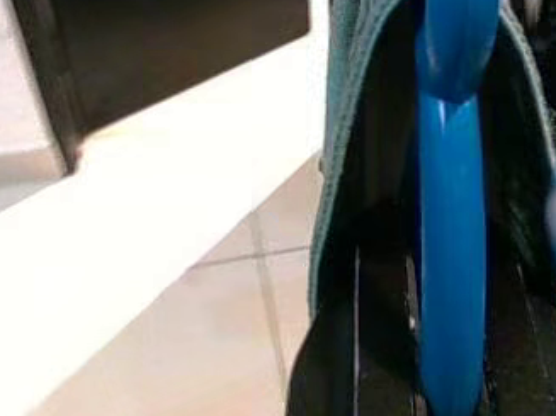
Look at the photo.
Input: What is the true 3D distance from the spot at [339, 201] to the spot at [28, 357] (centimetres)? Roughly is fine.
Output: 116
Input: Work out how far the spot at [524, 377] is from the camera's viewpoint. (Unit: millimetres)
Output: 70
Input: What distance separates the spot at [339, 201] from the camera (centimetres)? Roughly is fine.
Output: 9
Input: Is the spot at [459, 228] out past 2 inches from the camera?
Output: yes
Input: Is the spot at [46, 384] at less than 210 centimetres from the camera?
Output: yes
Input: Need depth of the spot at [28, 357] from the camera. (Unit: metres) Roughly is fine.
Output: 1.16
